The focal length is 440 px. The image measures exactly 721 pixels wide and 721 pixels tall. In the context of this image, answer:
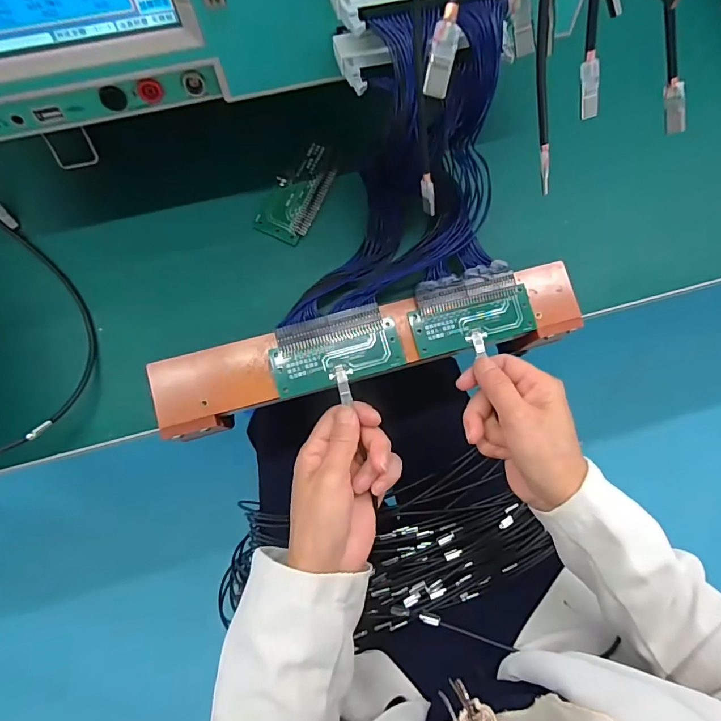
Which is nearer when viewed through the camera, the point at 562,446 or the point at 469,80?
the point at 469,80

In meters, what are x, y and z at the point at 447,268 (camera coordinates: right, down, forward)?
(0.070, -0.073, 0.353)

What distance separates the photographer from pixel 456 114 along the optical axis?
271mm

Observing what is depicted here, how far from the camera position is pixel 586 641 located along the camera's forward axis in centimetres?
36.0

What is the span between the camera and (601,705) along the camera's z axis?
7.68 inches

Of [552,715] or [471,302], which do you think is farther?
[471,302]

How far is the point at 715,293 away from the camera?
1.453 m

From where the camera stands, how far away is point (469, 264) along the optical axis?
35.1cm

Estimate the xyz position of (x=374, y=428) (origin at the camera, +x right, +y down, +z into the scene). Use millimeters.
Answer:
(11, 51, 330)

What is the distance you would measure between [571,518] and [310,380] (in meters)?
0.209

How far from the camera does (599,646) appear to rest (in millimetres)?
355

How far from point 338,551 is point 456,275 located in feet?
0.731

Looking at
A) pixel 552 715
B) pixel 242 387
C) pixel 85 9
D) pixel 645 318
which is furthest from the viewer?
pixel 645 318

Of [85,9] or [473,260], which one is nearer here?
[85,9]

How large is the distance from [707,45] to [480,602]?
56.6 centimetres

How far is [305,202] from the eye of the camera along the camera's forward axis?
36.7 cm

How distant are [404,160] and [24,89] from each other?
23.7cm

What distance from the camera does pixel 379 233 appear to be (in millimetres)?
361

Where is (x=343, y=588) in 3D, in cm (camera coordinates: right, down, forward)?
(-1.1, 15.5, 29.6)

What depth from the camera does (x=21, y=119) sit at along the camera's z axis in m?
0.274

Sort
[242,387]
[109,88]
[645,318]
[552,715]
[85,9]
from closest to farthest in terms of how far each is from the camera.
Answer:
[552,715] → [85,9] → [109,88] → [242,387] → [645,318]

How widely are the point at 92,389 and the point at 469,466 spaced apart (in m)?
0.339

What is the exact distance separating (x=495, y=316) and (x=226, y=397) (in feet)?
0.712
